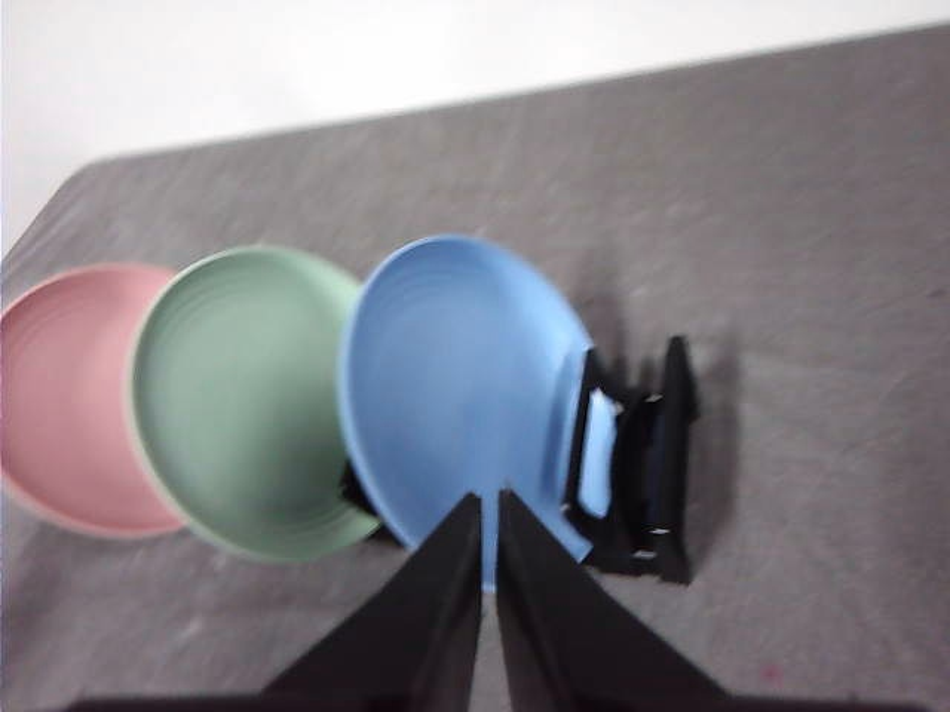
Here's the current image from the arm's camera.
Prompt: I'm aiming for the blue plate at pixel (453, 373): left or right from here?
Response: left

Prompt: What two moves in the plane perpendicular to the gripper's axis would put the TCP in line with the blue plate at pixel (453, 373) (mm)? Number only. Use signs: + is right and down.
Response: (-20, 76)

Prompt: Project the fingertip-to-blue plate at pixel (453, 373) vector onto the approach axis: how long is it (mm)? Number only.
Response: 248

